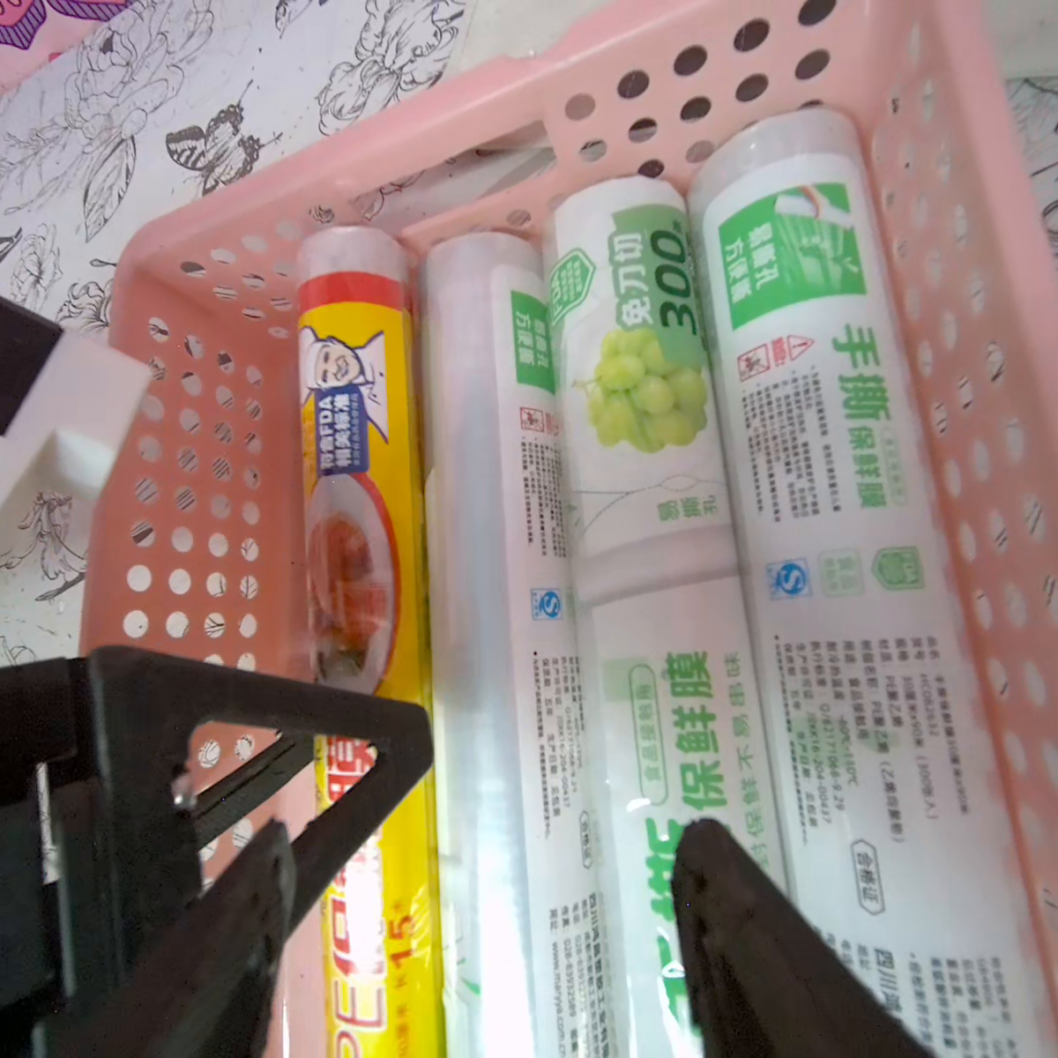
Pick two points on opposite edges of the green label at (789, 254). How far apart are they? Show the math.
Physical span ≈ 3.0 cm
Edges: (773, 195), (802, 301)
Span in pixels = √((802 − 773)² + (301 − 195)²) = 110 px
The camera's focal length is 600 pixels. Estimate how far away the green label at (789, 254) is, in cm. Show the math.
Depth = focal length × physical span ÷ span in pixels = 600 × 3.0 ÷ 110 = 16.4 cm
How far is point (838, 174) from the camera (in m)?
0.158
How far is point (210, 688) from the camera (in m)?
0.111
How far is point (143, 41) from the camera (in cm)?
39.1
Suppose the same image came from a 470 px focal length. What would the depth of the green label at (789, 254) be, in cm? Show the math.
Depth = focal length × physical span ÷ span in pixels = 470 × 3.0 ÷ 110 = 12.8 cm
